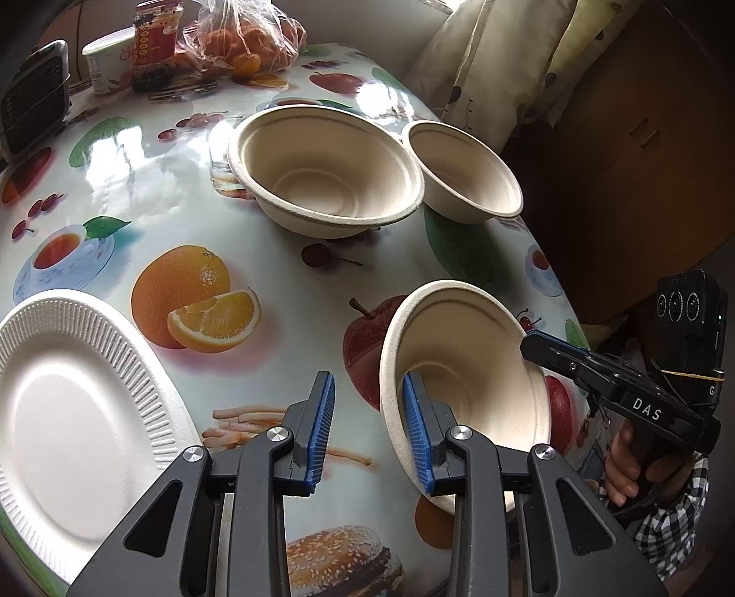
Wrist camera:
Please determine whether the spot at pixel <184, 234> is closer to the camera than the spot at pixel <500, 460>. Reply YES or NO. NO
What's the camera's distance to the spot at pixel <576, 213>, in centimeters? 68.3cm
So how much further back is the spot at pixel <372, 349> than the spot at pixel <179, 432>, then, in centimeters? 7.8cm
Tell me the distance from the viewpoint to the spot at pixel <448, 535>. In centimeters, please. 13.4cm
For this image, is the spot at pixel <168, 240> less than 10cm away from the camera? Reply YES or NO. NO
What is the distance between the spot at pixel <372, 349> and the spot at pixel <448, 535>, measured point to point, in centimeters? 13.7cm
